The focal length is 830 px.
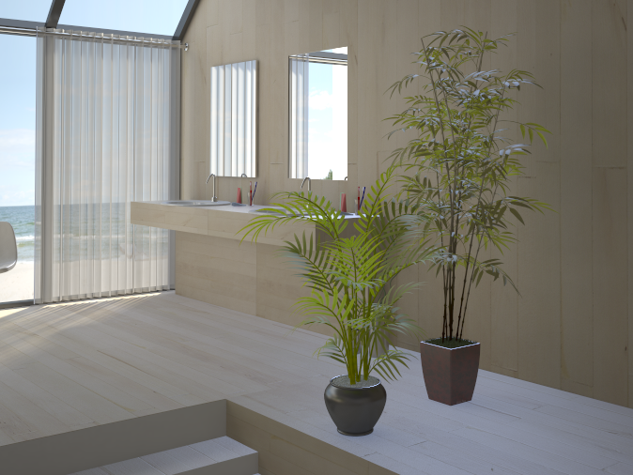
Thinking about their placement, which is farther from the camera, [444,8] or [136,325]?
[136,325]

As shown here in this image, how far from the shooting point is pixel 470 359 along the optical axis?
3.91 m

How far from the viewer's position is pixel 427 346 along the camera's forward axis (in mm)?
3938

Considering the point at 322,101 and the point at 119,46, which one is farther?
the point at 119,46

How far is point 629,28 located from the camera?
12.0 feet

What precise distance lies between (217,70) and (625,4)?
359 centimetres

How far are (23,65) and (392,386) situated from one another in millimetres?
13608

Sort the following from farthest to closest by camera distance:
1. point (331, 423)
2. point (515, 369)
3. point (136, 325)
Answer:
point (136, 325) → point (515, 369) → point (331, 423)

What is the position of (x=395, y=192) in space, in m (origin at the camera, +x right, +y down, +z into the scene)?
(0.48, -0.27, 4.98)

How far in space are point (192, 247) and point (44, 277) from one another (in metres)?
1.13

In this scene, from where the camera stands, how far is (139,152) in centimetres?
675

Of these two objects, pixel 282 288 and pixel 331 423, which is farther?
pixel 282 288

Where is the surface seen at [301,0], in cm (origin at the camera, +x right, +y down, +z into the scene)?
(-10, -163, 561)

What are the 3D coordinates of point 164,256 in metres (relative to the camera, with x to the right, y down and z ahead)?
(-1.25, 0.15, 6.99)

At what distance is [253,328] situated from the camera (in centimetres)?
561

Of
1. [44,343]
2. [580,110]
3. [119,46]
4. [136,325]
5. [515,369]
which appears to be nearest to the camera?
[580,110]

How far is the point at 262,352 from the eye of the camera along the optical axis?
16.2 ft

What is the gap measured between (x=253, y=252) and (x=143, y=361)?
4.90 ft

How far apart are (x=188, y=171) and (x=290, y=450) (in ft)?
12.4

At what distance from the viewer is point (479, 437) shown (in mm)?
3458

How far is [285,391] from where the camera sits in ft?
13.5

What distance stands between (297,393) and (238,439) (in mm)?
352

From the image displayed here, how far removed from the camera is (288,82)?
579 centimetres
